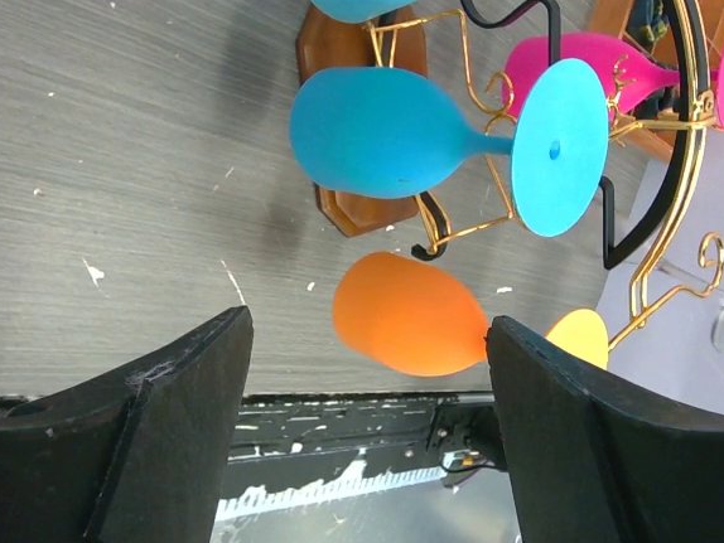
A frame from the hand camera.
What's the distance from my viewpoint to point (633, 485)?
2.6 inches

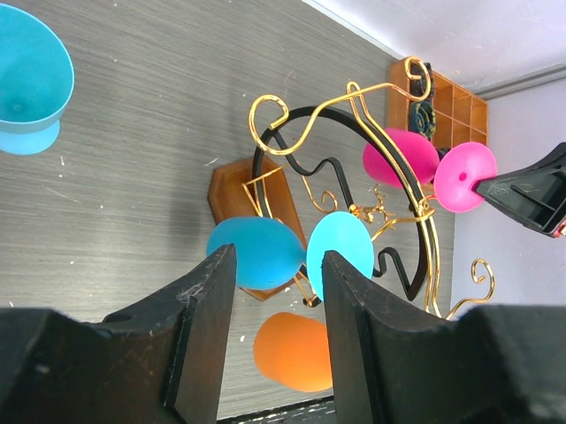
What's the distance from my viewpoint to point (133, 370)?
2.1 inches

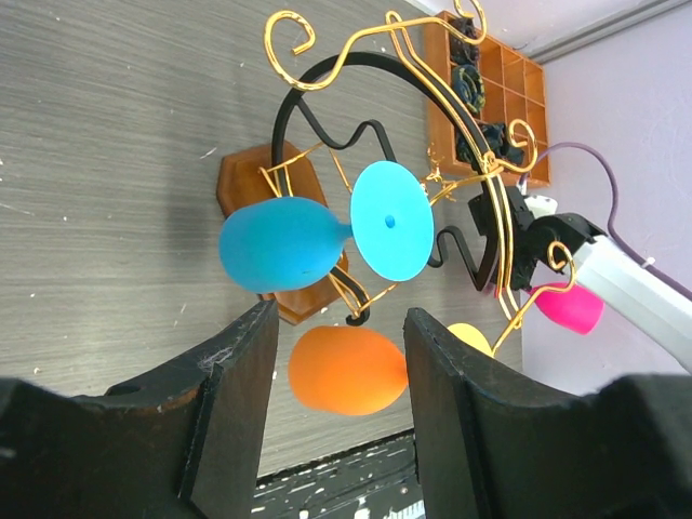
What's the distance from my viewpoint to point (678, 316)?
17.1 inches

